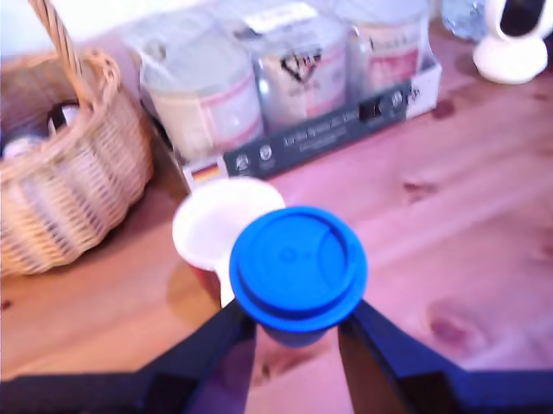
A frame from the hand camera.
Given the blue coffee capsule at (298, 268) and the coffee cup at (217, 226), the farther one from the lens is the coffee cup.
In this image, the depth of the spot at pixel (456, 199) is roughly 37 centimeters.
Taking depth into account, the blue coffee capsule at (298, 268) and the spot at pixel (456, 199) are 32 centimeters apart.
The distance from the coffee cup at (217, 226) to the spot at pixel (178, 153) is 11 centimeters.
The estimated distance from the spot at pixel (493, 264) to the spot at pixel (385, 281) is 9 centimeters.
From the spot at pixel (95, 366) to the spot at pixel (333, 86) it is 32 centimeters.
